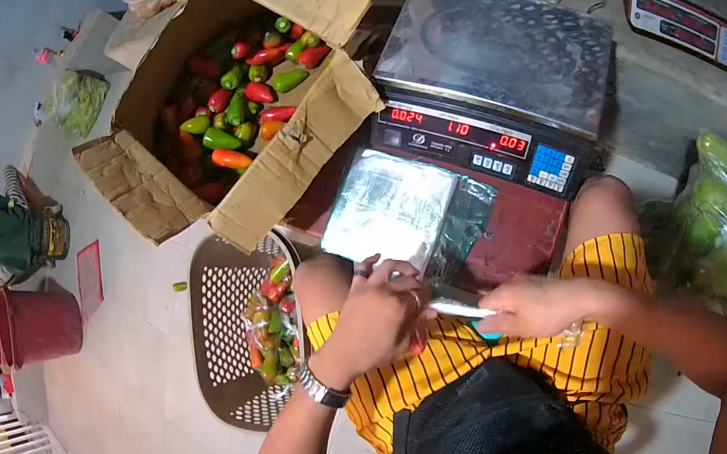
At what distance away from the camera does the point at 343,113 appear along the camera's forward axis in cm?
52.0

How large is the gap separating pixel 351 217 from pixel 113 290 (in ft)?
4.56

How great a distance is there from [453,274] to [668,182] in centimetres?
82.5

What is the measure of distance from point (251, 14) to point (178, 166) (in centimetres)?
34.5

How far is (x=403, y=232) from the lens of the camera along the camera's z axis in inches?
22.46

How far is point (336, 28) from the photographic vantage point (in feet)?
1.52

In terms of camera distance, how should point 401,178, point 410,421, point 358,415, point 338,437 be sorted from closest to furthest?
point 410,421 → point 358,415 → point 401,178 → point 338,437

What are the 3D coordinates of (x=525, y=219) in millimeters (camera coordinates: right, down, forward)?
(255, -16, 525)

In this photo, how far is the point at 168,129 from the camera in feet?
2.06

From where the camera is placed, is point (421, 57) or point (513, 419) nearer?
point (513, 419)

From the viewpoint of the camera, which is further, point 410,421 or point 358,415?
point 358,415

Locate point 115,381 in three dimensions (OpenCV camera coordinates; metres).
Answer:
(-1.174, 0.654, 1.226)

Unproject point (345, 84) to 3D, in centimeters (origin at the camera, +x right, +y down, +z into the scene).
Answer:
(-3.0, -20.9, 49.1)

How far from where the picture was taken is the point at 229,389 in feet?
2.50

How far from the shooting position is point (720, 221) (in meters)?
0.39

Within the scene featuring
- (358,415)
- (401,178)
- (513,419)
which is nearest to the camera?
(513,419)

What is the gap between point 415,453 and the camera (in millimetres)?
380

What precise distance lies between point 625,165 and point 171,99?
1.18m

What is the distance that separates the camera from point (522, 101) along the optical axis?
1.418ft

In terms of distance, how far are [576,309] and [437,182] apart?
0.32 meters

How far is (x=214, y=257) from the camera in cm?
80.9

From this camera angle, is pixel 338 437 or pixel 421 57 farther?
pixel 338 437

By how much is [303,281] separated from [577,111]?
49.8cm
